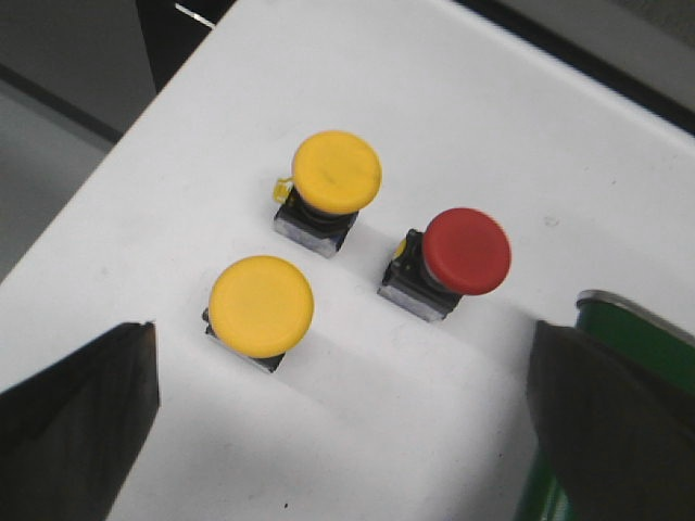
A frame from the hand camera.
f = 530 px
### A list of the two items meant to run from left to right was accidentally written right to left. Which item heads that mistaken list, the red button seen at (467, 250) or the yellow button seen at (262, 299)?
the red button

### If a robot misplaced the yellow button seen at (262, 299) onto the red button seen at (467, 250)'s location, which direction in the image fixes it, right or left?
left

